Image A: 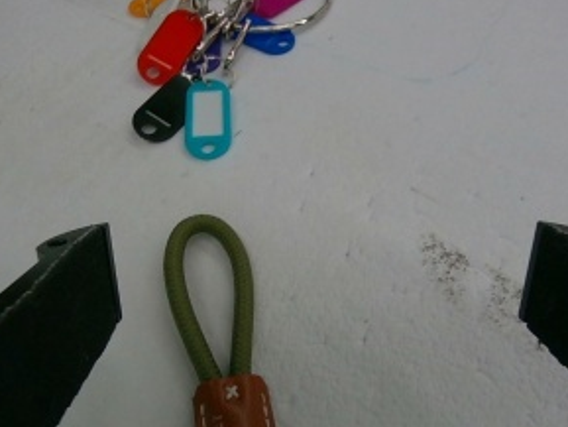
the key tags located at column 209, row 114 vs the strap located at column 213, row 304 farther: key tags
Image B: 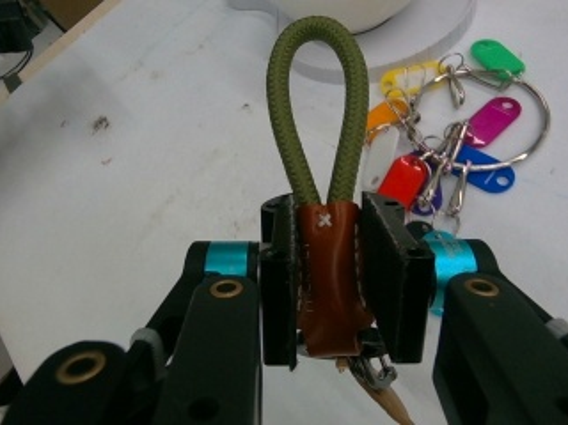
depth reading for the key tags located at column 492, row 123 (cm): 24.6
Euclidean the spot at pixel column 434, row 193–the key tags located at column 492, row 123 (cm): 6.7
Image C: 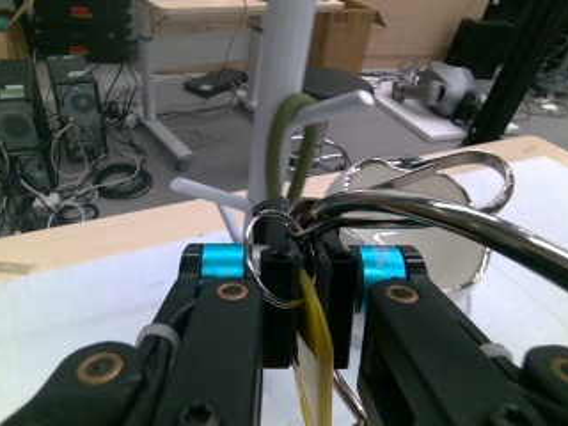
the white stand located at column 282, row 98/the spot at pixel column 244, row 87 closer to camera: white stand located at column 282, row 98
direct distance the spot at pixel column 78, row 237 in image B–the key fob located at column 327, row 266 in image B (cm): 27.6
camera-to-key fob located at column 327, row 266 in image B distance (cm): 10.0
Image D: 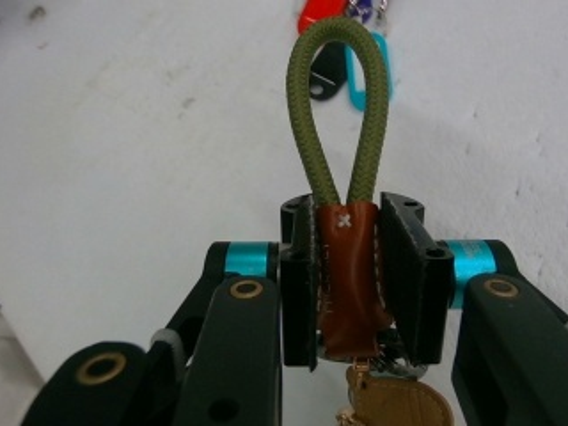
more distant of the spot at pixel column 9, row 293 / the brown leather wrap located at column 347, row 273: spot at pixel column 9, row 293
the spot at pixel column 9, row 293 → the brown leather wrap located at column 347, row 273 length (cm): 22.3
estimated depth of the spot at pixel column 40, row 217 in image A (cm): 17.8
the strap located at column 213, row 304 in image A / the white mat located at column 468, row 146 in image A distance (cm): 13.2
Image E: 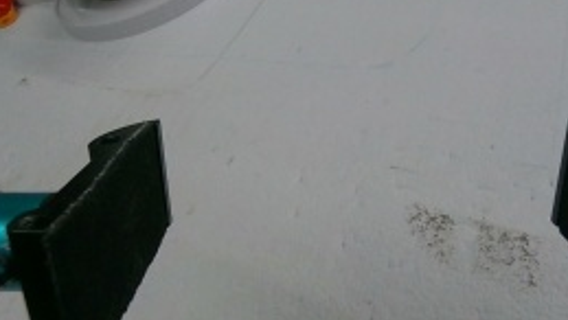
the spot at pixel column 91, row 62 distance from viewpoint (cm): 36.1
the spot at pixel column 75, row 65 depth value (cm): 36.6
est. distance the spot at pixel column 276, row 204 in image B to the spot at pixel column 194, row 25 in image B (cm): 37.8
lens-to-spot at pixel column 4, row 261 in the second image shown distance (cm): 32.6
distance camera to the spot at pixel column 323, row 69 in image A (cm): 22.8
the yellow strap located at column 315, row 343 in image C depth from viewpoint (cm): 7.9
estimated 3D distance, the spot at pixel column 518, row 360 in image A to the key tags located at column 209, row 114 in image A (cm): 16.1
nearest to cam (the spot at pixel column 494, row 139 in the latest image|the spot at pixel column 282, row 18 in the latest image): spot at pixel column 494, row 139 in the latest image
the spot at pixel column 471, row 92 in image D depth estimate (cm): 17.4
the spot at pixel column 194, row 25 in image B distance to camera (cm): 41.6
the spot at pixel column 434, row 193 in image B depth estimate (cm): 22.9
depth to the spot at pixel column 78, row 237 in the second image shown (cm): 31.2
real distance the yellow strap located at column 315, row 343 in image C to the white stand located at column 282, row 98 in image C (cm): 11.9
